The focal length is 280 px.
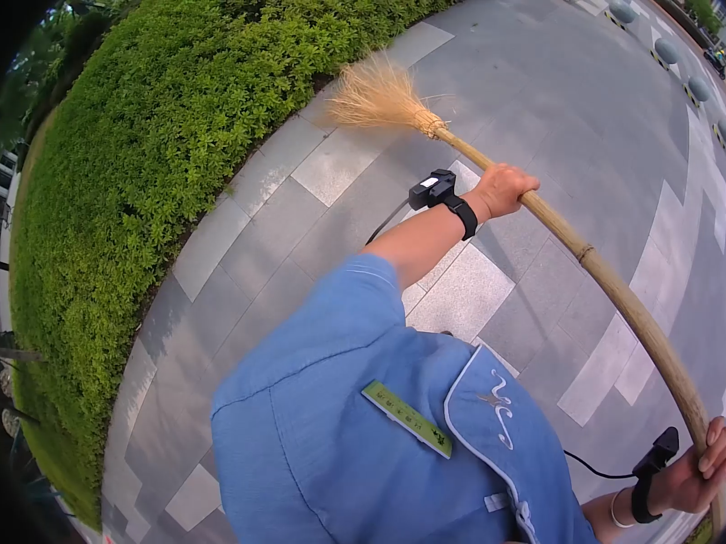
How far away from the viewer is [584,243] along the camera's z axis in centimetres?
23.5

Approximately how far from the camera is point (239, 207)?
1426 mm

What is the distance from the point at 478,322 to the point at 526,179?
1.008 meters

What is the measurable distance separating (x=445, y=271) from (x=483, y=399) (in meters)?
1.096

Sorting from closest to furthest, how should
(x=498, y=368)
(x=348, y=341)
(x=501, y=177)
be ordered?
(x=348, y=341), (x=498, y=368), (x=501, y=177)

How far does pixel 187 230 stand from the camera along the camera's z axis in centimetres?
146.3

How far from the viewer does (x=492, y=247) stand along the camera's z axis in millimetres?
1218

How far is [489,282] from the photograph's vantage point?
122.2 centimetres

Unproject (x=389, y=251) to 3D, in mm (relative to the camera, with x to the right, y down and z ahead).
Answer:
(28, -22, 300)

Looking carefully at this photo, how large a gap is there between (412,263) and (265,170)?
139.5 cm

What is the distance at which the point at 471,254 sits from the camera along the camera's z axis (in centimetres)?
123.1

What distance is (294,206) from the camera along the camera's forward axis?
1377mm

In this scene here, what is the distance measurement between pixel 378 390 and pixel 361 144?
4.619 feet

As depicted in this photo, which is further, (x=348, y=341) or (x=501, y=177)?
(x=501, y=177)

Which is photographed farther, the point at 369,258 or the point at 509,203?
the point at 509,203

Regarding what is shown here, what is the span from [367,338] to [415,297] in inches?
43.74

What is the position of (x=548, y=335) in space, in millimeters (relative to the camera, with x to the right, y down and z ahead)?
(933, 330, 1164)

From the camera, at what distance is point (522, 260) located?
47.32 inches

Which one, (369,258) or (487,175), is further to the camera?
(487,175)

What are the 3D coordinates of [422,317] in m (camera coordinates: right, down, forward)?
(0.265, 0.204, 1.229)

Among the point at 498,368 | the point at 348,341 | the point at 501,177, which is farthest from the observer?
the point at 501,177

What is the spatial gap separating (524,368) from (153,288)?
7.542 ft

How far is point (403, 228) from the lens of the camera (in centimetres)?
32.0
